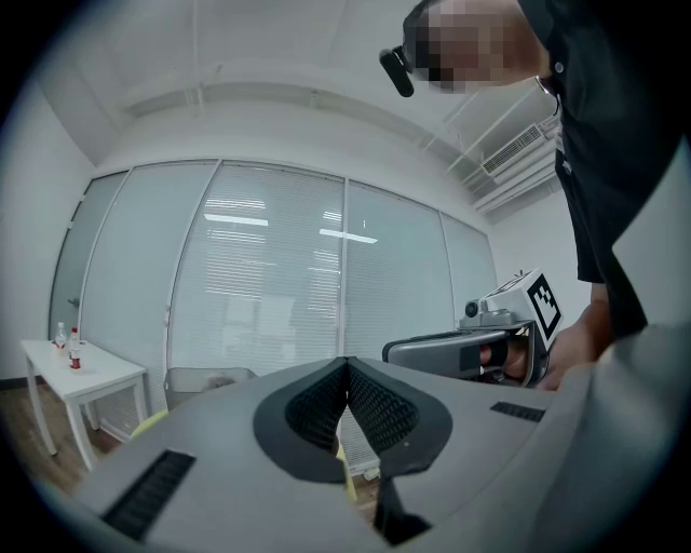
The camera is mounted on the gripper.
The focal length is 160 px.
shallower of the spot at pixel <338, 150> and the spot at pixel <364, 127>: The spot at pixel <338, 150>.
the spot at pixel <464, 278> distance from the spot at pixel <383, 232>: 1.01m.
the spot at pixel <342, 143> camera distance: 1.38m.
